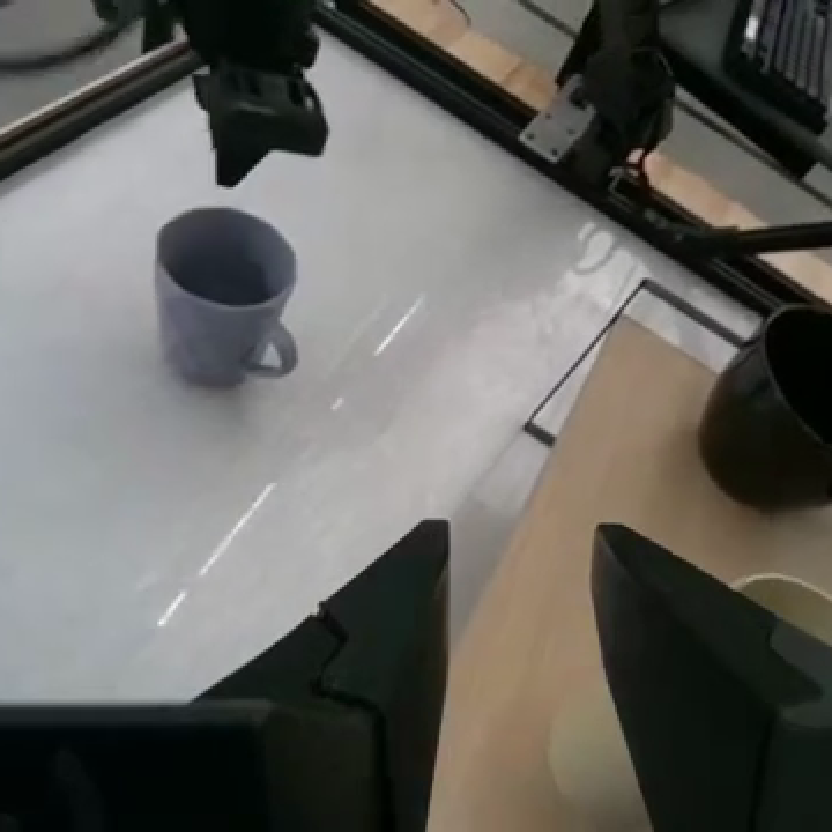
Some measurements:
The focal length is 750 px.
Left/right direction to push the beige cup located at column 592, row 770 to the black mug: right.
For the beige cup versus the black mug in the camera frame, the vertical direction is down.
